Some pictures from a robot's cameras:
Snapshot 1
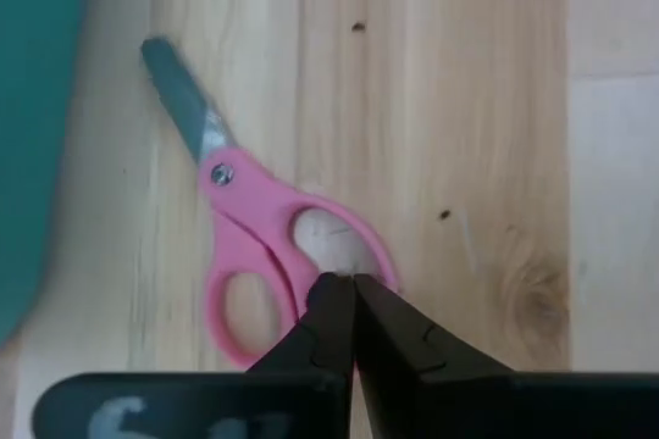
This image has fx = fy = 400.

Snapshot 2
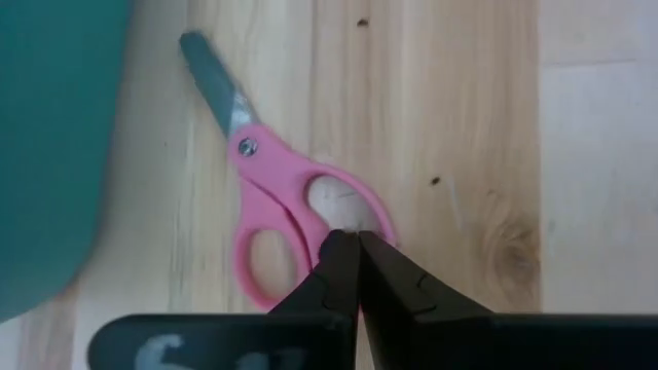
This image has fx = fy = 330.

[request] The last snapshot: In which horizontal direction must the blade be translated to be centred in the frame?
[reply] right
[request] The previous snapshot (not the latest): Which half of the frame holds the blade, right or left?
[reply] left
